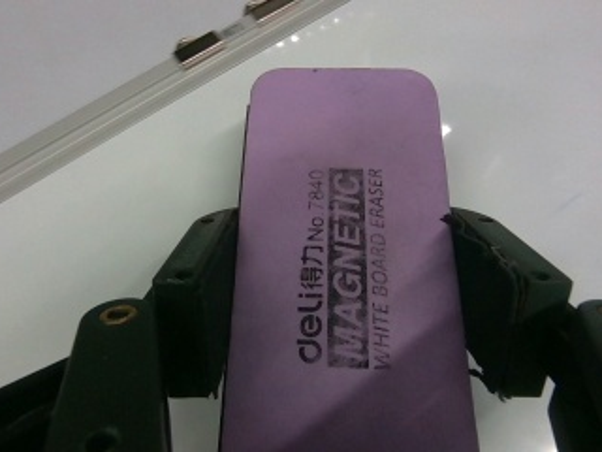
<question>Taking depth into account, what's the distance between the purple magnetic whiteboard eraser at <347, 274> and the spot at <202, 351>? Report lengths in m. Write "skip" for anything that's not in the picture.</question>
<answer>~0.032 m.</answer>
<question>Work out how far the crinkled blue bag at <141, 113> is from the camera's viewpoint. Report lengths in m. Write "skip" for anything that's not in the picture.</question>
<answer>skip</answer>
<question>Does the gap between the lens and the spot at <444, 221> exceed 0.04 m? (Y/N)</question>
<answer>Y.</answer>
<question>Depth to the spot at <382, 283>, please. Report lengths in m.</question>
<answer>~0.083 m.</answer>
